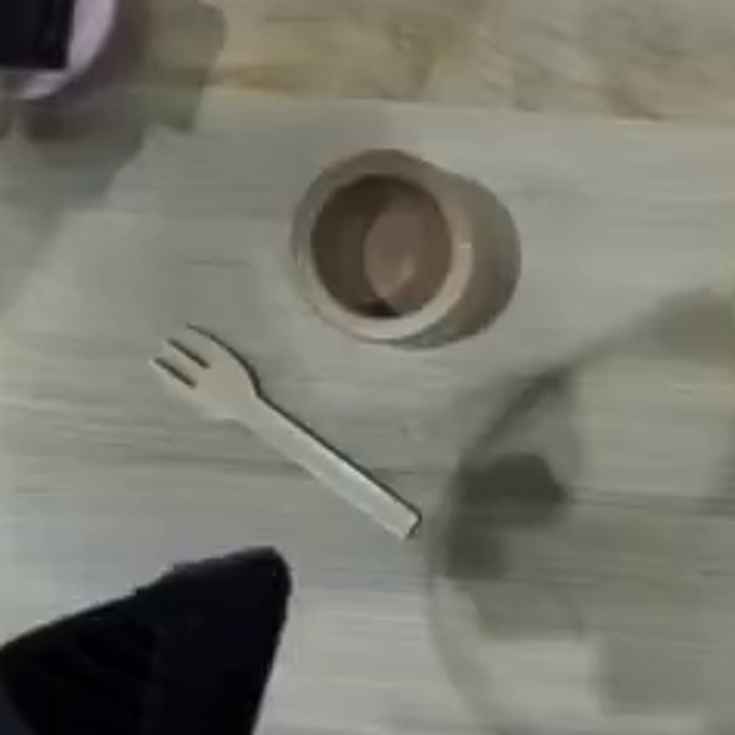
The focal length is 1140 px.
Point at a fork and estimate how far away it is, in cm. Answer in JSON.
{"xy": [283, 435], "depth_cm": 41.2}
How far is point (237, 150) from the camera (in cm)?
40.7
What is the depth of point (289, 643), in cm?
42.1
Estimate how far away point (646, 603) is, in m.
0.41
